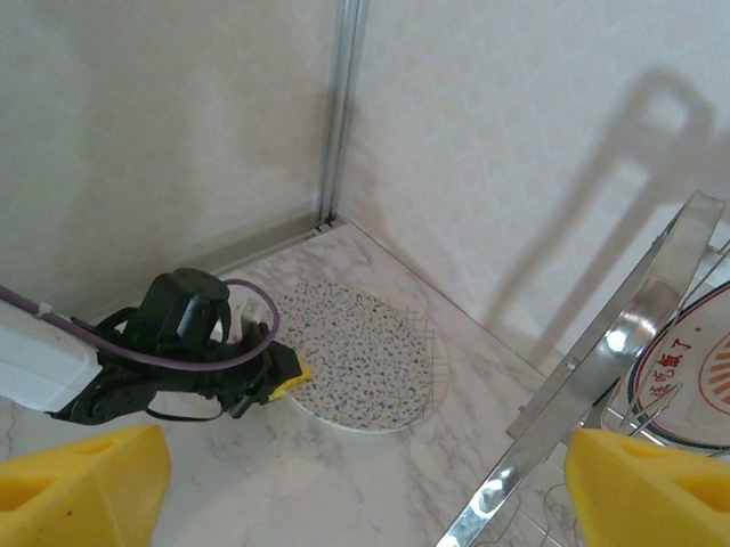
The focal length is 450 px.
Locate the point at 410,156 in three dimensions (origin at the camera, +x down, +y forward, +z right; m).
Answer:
(-0.195, 0.727, 0.073)

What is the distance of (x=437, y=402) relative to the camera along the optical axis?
623 mm

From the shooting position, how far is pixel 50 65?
473 millimetres

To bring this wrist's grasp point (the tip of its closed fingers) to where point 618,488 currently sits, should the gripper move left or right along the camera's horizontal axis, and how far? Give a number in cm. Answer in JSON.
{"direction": "right", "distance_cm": 4.2}

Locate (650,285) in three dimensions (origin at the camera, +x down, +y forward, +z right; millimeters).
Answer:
(4, 232, 149)

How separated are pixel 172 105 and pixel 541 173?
19.31 inches

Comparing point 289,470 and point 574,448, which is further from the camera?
point 289,470

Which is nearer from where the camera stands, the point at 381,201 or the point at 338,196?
the point at 381,201

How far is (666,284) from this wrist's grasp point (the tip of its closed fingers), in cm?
21.1

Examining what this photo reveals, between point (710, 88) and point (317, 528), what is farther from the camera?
point (317, 528)

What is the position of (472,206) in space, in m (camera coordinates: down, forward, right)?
(-0.106, 0.672, 0.162)

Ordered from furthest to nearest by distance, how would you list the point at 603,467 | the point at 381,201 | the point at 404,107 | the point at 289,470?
the point at 381,201, the point at 404,107, the point at 289,470, the point at 603,467

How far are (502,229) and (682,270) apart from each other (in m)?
0.414

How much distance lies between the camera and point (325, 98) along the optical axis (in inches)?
30.52

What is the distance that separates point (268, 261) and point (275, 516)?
0.421 metres

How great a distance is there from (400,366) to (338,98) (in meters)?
0.462

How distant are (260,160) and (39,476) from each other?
73.4cm

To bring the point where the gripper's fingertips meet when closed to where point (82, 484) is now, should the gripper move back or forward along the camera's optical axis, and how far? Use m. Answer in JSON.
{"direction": "back", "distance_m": 0.025}

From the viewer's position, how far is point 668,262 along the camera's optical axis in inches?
9.68

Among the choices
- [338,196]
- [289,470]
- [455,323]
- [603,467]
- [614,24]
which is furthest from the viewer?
[338,196]

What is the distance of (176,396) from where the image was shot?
22.82 inches

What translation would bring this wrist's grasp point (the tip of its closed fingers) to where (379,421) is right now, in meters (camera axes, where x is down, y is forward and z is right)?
(0.150, 0.486, 0.018)

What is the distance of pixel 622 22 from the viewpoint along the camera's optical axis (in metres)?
0.441

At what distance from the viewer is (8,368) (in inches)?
11.42

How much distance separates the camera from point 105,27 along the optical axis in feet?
1.597

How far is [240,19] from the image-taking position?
58.7 centimetres

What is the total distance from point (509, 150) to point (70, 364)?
1.759 feet
